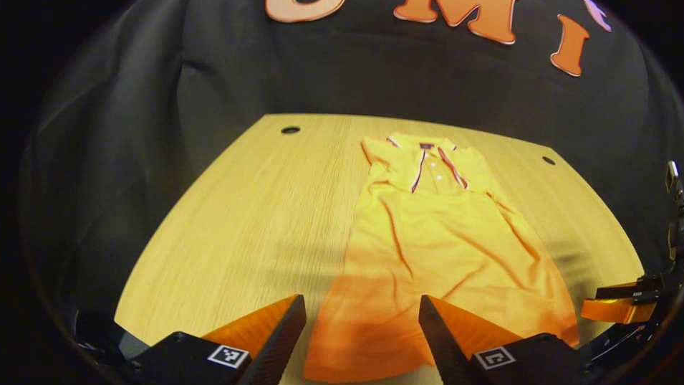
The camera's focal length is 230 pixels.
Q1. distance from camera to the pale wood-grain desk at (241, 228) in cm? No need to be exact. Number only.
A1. 33

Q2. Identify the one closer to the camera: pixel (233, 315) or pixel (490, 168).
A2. pixel (233, 315)

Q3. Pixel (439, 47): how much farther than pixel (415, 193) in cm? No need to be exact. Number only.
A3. 11

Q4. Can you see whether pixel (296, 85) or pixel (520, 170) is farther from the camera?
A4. pixel (296, 85)

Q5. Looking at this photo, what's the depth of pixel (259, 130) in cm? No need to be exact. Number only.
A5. 65

